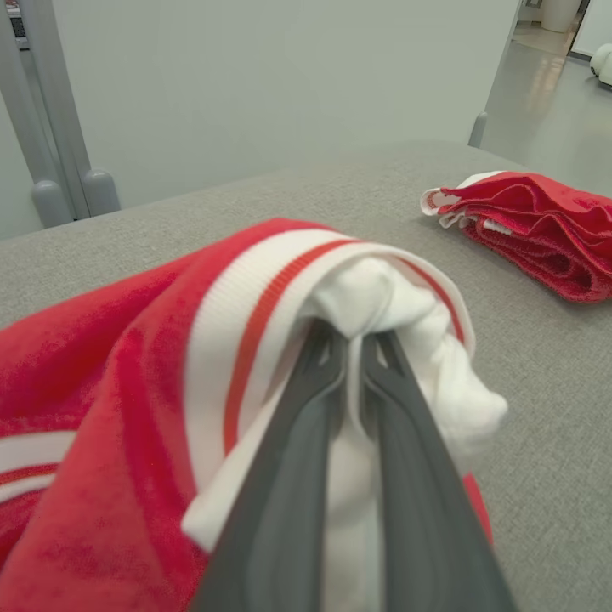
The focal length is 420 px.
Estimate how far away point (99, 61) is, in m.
0.537
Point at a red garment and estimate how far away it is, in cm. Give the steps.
Location: (571, 235)
Opposite edges: (527, 273), (576, 190)
Span in pixels = √((576 − 527)² + (273 − 190)²) = 96 px
True span ≈ 6.4 cm
Distance = focal length × true span ÷ span in pixels = 420 × 6.4 ÷ 96 = 28.0 cm
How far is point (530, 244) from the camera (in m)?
0.296
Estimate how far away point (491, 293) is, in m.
0.284
